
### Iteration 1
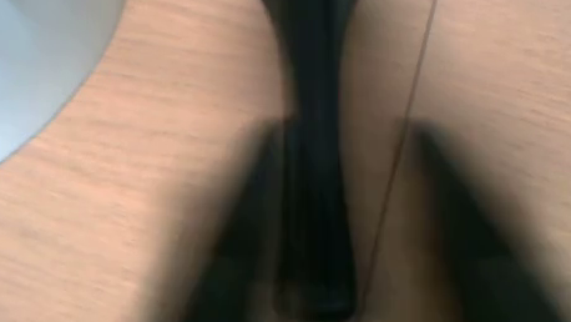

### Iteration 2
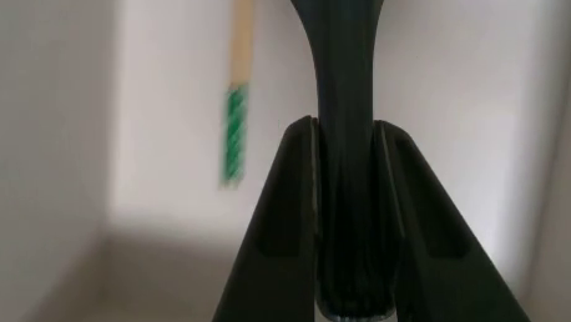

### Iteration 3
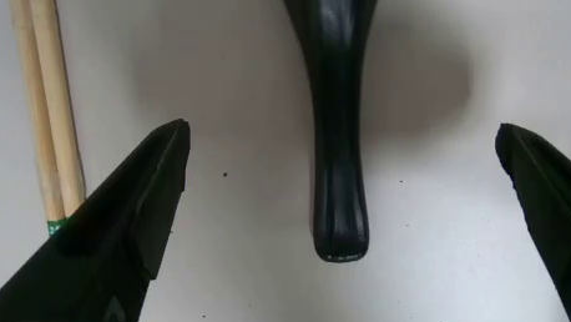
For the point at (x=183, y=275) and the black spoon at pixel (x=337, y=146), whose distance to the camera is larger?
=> The point at (x=183, y=275).
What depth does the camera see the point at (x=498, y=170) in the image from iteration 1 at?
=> 14.5 cm.
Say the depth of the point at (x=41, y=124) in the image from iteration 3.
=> 16.2 cm.
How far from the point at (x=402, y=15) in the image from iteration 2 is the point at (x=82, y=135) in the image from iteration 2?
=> 23.6 cm.
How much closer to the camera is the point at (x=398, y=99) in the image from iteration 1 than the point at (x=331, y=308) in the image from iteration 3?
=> 2.6 cm.
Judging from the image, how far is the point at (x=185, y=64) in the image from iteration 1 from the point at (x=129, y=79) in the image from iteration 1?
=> 2.2 cm.
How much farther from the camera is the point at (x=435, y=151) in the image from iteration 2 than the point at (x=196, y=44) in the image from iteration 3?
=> 13.1 cm.
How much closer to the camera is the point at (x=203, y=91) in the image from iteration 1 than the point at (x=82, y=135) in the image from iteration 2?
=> 13.2 cm.
